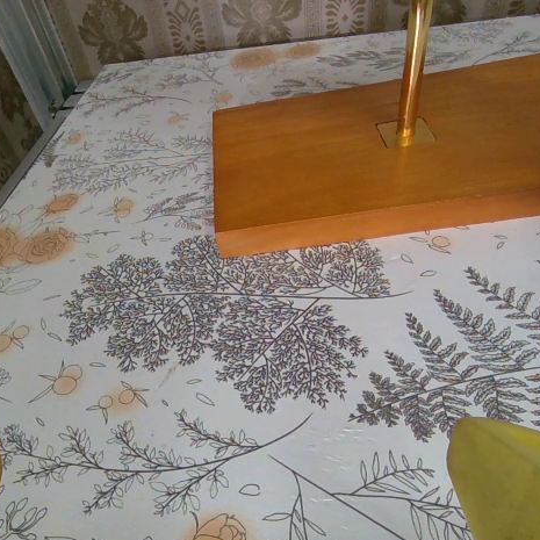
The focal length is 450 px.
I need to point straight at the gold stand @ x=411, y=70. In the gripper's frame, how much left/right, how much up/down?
94 mm to the right / 68 mm up.
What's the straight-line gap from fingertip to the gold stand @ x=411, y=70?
Approximately 208 mm.
